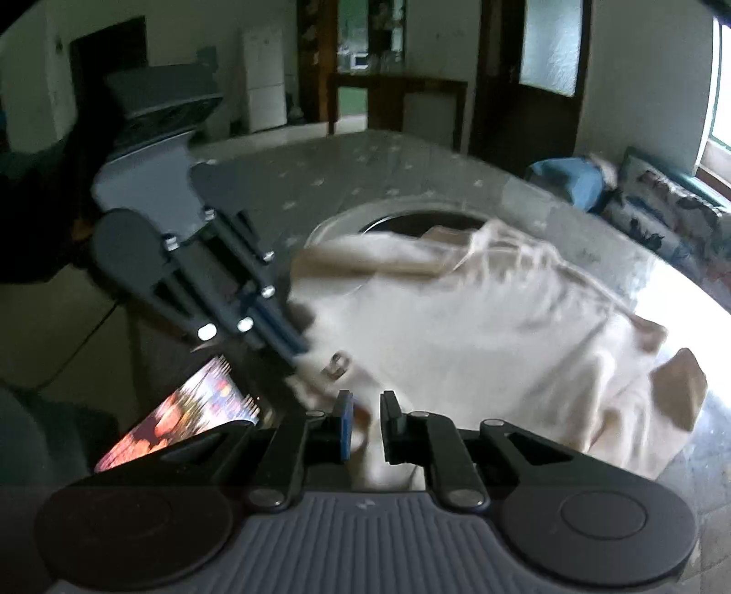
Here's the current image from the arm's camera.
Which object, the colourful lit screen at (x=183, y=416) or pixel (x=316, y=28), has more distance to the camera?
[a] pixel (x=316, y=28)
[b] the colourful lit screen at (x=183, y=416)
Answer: [a]
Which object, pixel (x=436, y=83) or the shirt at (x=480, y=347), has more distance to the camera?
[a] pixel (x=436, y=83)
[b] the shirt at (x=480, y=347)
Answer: [a]
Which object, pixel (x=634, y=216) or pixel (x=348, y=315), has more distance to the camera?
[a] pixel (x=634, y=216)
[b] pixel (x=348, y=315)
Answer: [a]
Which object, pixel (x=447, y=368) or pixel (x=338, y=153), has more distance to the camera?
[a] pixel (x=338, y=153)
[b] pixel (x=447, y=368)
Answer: [a]
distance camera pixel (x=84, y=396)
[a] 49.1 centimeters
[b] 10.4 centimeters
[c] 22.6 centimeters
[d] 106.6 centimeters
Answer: [c]
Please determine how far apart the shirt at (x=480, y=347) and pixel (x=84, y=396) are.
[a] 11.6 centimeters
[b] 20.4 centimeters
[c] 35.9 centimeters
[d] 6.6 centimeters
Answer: [c]
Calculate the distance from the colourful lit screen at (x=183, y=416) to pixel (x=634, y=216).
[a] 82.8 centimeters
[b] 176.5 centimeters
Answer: [b]
